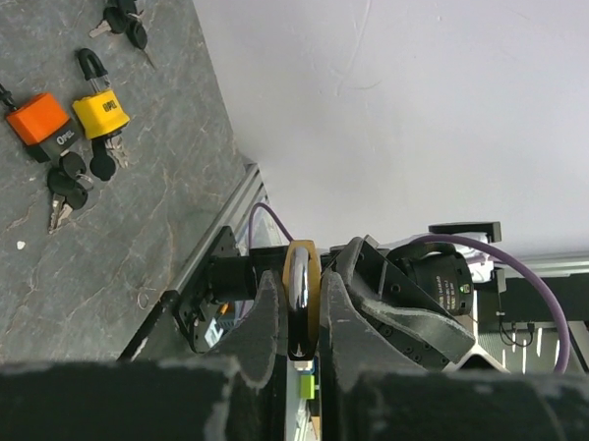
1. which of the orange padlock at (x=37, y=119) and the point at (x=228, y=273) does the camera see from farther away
point at (x=228, y=273)
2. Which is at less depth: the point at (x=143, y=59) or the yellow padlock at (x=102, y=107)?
yellow padlock at (x=102, y=107)
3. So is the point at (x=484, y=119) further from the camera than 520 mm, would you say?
Yes
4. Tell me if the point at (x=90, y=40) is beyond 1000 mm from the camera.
No
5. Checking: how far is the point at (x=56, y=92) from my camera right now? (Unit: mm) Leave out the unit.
384
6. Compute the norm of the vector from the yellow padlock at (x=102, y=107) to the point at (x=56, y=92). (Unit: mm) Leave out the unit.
38
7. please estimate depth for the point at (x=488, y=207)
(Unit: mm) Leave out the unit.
808
